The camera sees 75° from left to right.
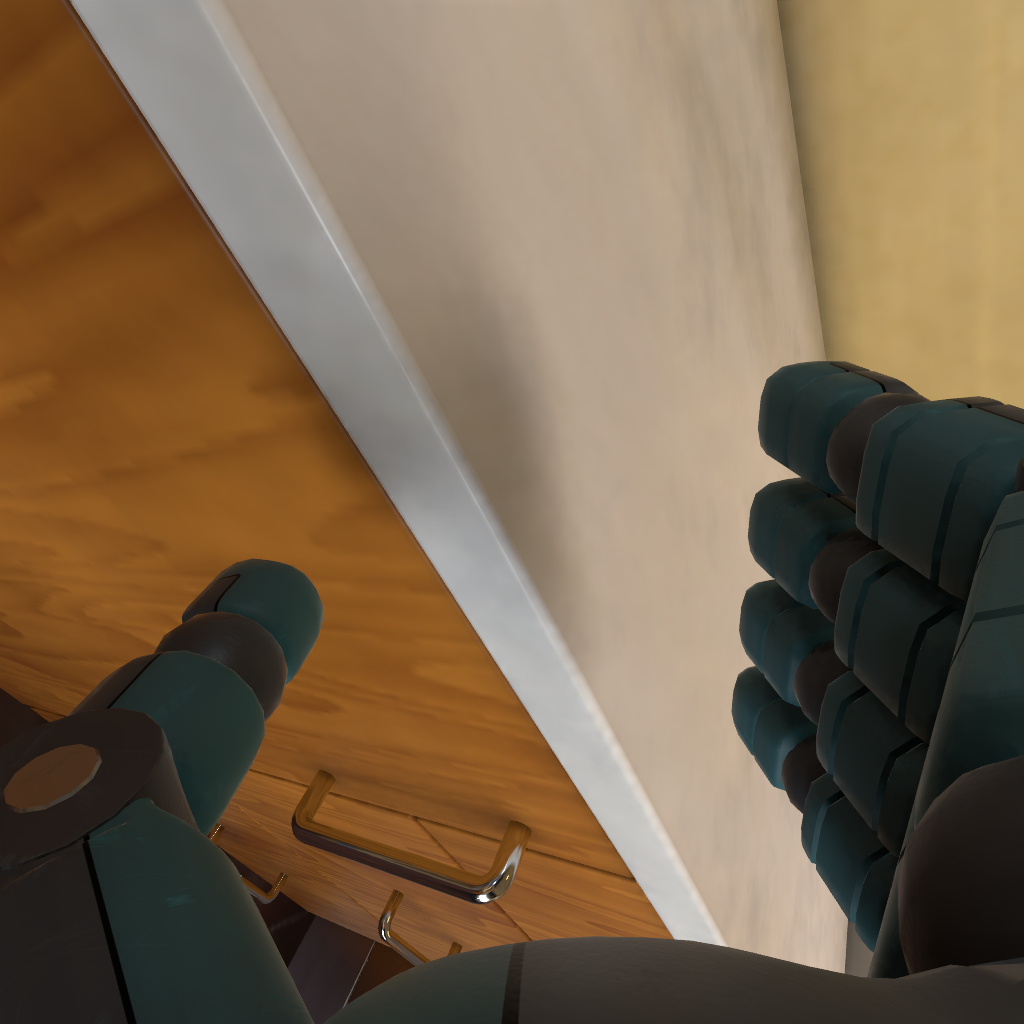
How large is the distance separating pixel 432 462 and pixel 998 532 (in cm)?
13.4

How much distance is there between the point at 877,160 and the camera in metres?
0.65

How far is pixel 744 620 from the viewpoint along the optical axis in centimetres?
17.5

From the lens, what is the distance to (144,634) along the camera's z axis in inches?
16.17

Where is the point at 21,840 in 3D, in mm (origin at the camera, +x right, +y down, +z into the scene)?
(-69, 46, 93)

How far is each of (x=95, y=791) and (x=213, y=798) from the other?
0.02 meters

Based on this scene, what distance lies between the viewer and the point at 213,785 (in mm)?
119

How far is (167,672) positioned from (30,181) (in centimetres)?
14.3

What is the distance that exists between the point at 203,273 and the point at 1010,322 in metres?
0.81

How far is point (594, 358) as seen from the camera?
25.2 cm

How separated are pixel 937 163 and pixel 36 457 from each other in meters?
0.76

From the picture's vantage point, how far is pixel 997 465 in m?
0.09

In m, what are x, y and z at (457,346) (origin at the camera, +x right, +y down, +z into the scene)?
(-0.015, -0.045, 0.180)

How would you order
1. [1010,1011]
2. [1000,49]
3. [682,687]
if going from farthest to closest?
[1000,49] → [682,687] → [1010,1011]

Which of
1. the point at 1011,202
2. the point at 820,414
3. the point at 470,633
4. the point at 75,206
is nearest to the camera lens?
the point at 820,414

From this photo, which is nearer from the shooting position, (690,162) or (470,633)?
(470,633)

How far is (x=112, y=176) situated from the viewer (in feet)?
0.54

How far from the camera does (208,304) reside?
0.18 metres

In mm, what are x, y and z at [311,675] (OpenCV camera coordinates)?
(-104, 85, 347)

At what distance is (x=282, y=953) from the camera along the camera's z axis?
1216 mm

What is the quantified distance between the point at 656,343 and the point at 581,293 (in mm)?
77

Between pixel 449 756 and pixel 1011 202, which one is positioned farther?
pixel 1011 202

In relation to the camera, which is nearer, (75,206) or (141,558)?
(75,206)
